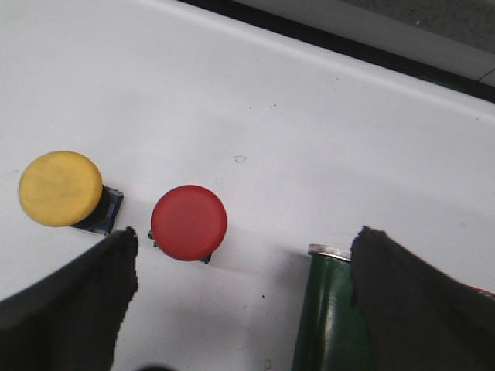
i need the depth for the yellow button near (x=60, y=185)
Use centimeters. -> 18.7 centimeters
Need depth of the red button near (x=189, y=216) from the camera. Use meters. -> 0.193 meters
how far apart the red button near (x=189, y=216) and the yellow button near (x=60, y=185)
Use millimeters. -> 64 millimeters
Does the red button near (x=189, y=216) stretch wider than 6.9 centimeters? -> no
